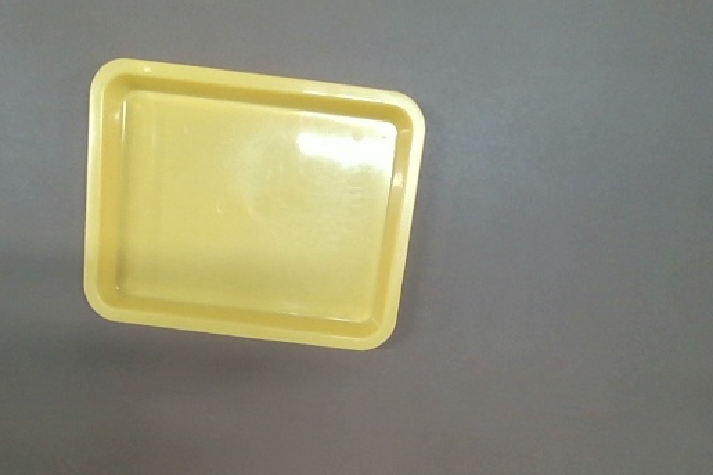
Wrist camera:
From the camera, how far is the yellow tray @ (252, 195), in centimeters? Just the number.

56.4

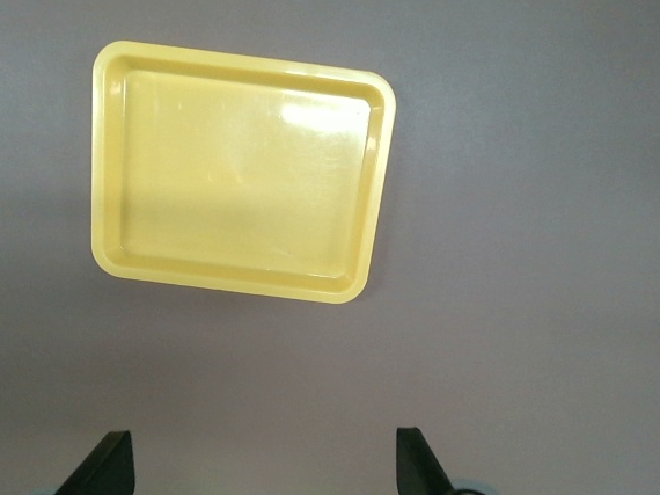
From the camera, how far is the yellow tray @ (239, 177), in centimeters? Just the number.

53.1

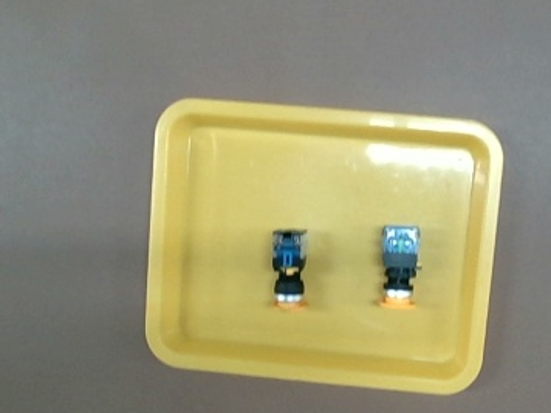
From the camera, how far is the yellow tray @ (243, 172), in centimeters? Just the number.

59.8

